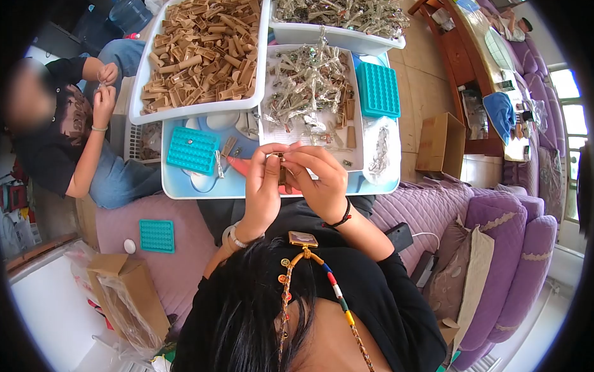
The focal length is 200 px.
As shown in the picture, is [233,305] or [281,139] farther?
[281,139]

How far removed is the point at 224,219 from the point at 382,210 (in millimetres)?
457

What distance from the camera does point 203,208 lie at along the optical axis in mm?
461

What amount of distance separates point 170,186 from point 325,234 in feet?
1.216

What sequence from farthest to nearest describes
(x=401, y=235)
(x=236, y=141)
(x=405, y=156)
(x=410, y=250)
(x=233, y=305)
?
(x=405, y=156) → (x=410, y=250) → (x=401, y=235) → (x=236, y=141) → (x=233, y=305)

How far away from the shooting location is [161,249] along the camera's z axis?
1.487 ft

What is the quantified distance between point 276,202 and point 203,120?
0.295 meters

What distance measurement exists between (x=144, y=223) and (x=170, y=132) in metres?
0.298

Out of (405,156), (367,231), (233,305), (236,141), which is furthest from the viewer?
(405,156)

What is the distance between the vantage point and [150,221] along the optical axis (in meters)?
0.456

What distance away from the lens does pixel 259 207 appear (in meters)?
0.239

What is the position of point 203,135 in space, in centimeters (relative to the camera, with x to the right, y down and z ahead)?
(-20.7, -11.3, 38.8)

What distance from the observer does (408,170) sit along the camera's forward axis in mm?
1044

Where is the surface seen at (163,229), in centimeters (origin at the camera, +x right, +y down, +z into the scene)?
(-39.1, 12.5, 46.2)

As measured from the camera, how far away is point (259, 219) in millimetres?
244

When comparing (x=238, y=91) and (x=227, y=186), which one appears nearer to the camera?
(x=238, y=91)

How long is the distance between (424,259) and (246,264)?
24.67 inches

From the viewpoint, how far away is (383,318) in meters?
0.176

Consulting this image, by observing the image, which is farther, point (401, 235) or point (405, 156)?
point (405, 156)

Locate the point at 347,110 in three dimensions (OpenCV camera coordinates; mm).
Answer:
(114, -170, 407)

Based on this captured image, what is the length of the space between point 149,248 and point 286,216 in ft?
1.500

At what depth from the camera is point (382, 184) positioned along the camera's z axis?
1.403 feet

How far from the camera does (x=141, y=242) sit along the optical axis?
1.439ft
